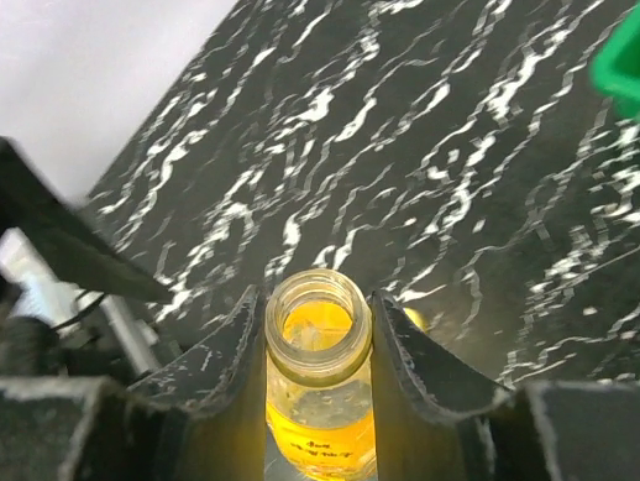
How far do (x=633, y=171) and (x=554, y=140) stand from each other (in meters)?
0.062

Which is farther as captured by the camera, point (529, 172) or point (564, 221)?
point (529, 172)

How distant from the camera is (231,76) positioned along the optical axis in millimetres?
598

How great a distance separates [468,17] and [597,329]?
0.303 meters

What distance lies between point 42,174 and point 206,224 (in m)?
0.301

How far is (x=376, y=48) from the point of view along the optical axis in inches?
19.53

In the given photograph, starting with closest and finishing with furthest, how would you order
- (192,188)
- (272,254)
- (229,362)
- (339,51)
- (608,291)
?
(229,362), (608,291), (272,254), (339,51), (192,188)

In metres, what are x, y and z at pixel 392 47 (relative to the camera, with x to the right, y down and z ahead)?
(0.073, -0.195, 0.486)

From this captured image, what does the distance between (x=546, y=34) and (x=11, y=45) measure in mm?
576

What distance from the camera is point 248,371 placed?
88 mm

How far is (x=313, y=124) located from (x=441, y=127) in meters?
0.141

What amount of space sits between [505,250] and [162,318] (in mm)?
366

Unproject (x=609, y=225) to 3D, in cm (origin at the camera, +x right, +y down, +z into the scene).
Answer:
(20.8, -1.1, 33.9)

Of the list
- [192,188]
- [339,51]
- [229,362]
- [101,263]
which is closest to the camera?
[229,362]

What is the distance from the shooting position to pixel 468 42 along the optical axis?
44.3 centimetres

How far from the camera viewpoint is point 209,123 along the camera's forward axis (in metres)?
0.594

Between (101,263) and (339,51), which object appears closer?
(101,263)

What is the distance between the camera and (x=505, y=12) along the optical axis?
0.433 meters

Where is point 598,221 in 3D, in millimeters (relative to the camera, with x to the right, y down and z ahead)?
(202, -13, 344)

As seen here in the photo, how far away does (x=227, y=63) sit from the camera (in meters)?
0.610

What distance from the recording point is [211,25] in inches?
25.66

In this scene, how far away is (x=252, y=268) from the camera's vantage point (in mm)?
493
